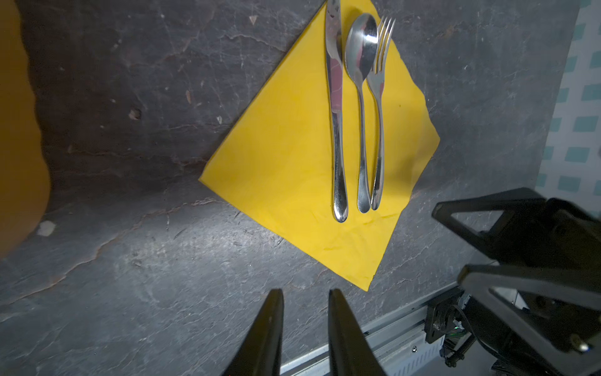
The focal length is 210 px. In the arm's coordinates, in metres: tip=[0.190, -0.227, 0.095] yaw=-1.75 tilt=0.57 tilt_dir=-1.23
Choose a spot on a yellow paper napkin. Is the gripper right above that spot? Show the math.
Yellow paper napkin: at (268, 170)
Where the gripper would land: (249, 230)
Gap right in the picture ~ 0.016 m
Gap up in the picture ~ 0.045 m
Picture right, in the arm's axes = (cos(yaw), sin(yaw)) = (cos(-1.75), sin(-1.75)) = (-0.178, -0.984)
Picture up, in the arm's axes = (-sin(yaw), cos(yaw)) = (0.984, -0.178)
Move = gap right * picture right + gap up * picture up = 0.016 * (-0.178, -0.984) + 0.045 * (0.984, -0.178) = (0.041, -0.024) m
New position = tip + move = (0.190, -0.227) + (0.041, -0.024) = (0.231, -0.251) m
Length of the move = sqrt(0.041**2 + (-0.024)**2) = 0.048 m
Lined up (within 0.02 m)? 0.048 >= 0.02, so no
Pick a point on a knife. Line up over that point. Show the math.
Knife: at (341, 192)
Where the gripper would land: (249, 230)
Gap right in the picture ~ 0.088 m
Gap up in the picture ~ 0.020 m
Picture right, in the arm's axes = (cos(yaw), sin(yaw)) = (cos(-1.75), sin(-1.75)) = (-0.178, -0.984)
Picture up, in the arm's axes = (-sin(yaw), cos(yaw)) = (0.984, -0.178)
Move = gap right * picture right + gap up * picture up = 0.088 * (-0.178, -0.984) + 0.020 * (0.984, -0.178) = (0.004, -0.090) m
New position = tip + move = (0.190, -0.227) + (0.004, -0.090) = (0.194, -0.317) m
Length of the move = sqrt(0.004**2 + (-0.090)**2) = 0.090 m
Lined up to begin with (within 0.02 m)? 0.090 >= 0.02, so no
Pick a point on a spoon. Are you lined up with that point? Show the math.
Spoon: at (362, 41)
Where the gripper would land: (249, 230)
Gap right in the picture ~ 0.094 m
Gap up in the picture ~ 0.140 m
Picture right, in the arm's axes = (cos(yaw), sin(yaw)) = (cos(-1.75), sin(-1.75)) = (-0.178, -0.984)
Picture up, in the arm's axes = (-sin(yaw), cos(yaw)) = (0.984, -0.178)
Move = gap right * picture right + gap up * picture up = 0.094 * (-0.178, -0.984) + 0.140 * (0.984, -0.178) = (0.121, -0.117) m
New position = tip + move = (0.190, -0.227) + (0.121, -0.117) = (0.311, -0.344) m
Length of the move = sqrt(0.121**2 + (-0.117)**2) = 0.168 m
Lined up (within 0.02 m)? 0.168 >= 0.02, so no
